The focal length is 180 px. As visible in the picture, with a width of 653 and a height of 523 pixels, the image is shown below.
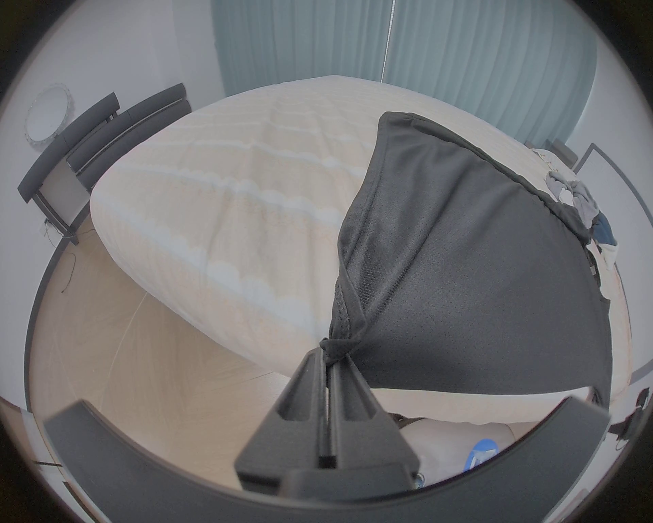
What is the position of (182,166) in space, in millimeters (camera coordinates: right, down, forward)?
(-185, -123, 172)

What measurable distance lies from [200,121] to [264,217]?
40.2 centimetres

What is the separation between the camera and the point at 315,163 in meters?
0.172

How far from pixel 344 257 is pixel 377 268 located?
2.3 centimetres

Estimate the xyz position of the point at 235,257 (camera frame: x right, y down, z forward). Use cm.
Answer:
(-6.0, -0.2, 11.0)

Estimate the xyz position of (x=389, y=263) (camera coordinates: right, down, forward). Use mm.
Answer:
(42, 1, 113)

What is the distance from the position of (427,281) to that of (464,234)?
6.3 centimetres

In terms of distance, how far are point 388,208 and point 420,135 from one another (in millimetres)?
192

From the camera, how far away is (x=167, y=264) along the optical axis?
114 mm

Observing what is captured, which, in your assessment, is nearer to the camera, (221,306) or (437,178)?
(221,306)

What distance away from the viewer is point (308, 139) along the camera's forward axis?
7.98 inches

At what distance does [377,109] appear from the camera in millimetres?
311

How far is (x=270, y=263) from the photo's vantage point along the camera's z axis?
109mm

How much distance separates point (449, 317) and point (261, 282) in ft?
0.408

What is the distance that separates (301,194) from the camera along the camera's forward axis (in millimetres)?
144

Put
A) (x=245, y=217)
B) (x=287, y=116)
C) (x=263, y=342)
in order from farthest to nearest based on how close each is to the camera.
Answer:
1. (x=287, y=116)
2. (x=245, y=217)
3. (x=263, y=342)

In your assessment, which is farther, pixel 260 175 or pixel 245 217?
pixel 260 175

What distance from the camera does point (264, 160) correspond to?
0.562 ft

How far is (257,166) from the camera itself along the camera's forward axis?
164 mm

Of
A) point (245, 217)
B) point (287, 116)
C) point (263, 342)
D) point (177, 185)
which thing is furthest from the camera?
point (287, 116)

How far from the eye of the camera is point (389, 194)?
147 millimetres

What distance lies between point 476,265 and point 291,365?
0.152 meters

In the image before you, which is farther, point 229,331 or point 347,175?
point 347,175
